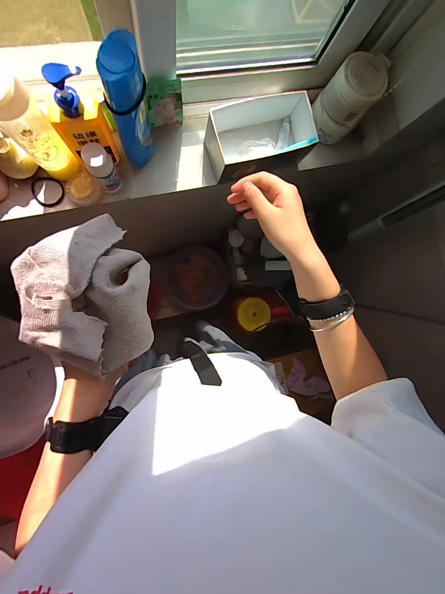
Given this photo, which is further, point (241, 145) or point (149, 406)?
point (241, 145)

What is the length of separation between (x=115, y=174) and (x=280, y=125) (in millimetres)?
337

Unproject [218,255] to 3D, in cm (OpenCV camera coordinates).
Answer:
(-1.5, -17.2, 112.1)

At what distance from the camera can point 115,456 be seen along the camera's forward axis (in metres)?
0.256

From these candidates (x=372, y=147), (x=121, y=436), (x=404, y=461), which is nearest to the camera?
(x=404, y=461)

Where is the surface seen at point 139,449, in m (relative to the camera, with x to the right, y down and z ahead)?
(-0.084, 0.154, 0.276)

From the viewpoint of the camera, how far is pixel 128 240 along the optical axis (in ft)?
3.261

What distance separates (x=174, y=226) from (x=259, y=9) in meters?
0.649

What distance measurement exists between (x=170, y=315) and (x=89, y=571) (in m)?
0.984

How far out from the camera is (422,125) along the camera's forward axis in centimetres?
62.1

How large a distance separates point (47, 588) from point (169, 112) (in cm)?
59.4

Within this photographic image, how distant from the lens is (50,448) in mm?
332

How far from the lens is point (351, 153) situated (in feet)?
2.021

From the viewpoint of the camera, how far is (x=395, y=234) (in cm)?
72.3

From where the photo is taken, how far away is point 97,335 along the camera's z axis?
31.5cm

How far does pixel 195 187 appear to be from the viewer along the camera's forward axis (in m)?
0.539

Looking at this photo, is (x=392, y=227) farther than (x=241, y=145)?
Yes

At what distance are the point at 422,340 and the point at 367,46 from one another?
650 millimetres

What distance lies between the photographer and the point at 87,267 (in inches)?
11.86

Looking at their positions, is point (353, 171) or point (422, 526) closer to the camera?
point (422, 526)

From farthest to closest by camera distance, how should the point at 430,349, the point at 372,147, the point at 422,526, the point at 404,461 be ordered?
1. the point at 430,349
2. the point at 372,147
3. the point at 404,461
4. the point at 422,526

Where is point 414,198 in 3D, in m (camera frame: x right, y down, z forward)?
(0.398, -0.204, 0.563)

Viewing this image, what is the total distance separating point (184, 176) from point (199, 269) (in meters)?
0.610
